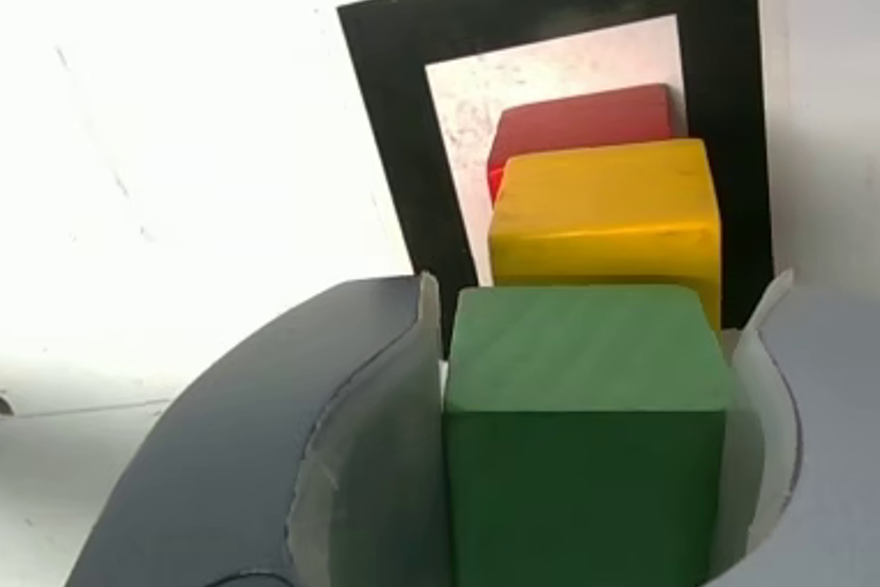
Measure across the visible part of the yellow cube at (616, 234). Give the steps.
Physical size: about 3.9 cm
Endpoints: (490, 234), (719, 234)
Apparent size = 719 - 490 = 229 px
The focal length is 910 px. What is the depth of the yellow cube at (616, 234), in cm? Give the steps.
Depth = focal length * physical size / apparent size = 910 * 3.9 / 229 = 15.5 cm
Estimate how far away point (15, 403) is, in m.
0.319
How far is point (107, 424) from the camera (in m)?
0.317
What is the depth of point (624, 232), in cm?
15.3
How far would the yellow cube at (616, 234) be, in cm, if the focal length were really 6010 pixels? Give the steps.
Depth = focal length * physical size / apparent size = 6010 * 3.9 / 229 = 102.4 cm
